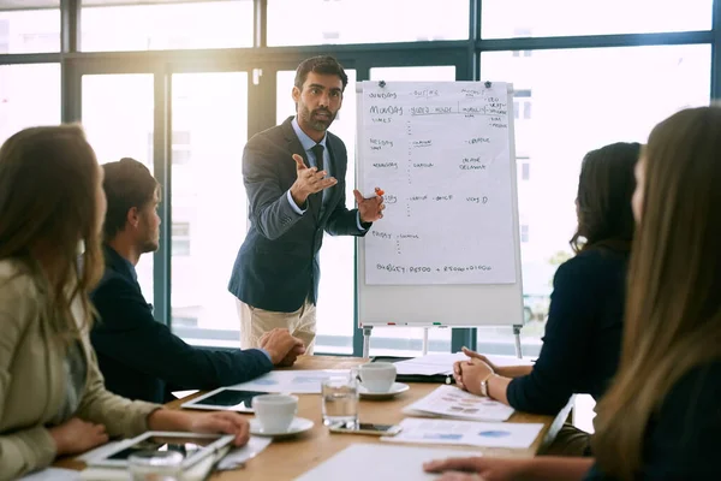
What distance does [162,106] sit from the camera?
5.05 metres

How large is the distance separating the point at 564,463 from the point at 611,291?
0.58 meters

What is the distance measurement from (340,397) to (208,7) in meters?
4.04

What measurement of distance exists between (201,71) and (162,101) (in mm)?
326

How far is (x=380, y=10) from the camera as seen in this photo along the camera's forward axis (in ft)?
15.4

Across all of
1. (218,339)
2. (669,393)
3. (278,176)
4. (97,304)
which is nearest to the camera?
(669,393)

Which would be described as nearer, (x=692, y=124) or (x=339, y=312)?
(x=692, y=124)

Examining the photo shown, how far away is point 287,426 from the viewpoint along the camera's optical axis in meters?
1.39

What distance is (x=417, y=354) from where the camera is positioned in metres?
4.67

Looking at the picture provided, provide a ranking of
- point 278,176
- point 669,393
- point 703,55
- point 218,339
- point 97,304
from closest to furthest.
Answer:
point 669,393 → point 97,304 → point 278,176 → point 703,55 → point 218,339

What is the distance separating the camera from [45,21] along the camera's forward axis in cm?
525

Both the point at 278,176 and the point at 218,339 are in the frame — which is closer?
the point at 278,176

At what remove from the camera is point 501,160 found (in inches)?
143

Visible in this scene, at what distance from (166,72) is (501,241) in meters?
2.64

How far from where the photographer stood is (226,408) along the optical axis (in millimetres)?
1598

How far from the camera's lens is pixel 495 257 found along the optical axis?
11.7ft

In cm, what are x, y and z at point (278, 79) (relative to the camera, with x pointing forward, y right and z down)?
(485, -51, -100)

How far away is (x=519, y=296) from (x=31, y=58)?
3.71 m

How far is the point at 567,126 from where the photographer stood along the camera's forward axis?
4445 millimetres

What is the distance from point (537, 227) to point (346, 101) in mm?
1362

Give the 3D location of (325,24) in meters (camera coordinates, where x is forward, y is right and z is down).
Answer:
(4.77, -0.22, -1.32)

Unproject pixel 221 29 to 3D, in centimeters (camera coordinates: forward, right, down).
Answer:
(495, -88, -134)

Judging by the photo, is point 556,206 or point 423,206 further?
point 556,206
